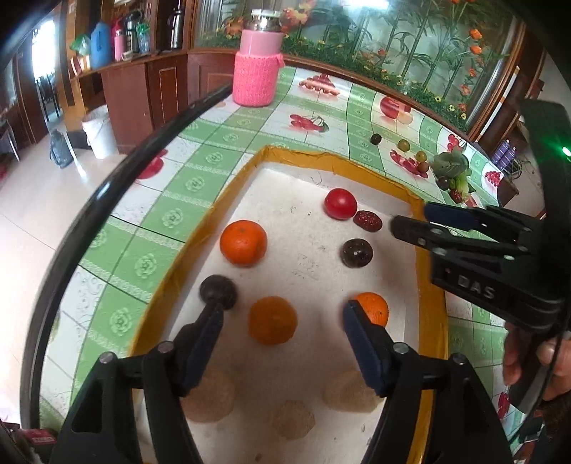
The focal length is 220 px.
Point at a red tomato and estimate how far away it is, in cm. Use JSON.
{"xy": [340, 203], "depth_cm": 19.5}
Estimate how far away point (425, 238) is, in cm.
11.8
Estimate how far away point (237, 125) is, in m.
0.281
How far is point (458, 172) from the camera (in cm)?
29.1
